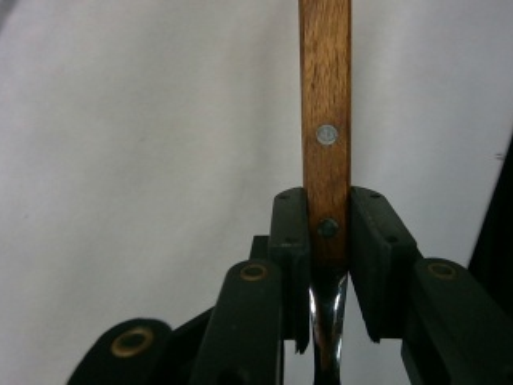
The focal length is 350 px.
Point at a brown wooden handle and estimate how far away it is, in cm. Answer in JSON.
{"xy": [318, 24], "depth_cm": 8.3}
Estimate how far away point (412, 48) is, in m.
0.151
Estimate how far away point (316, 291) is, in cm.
9.1
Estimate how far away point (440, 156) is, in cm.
14.5
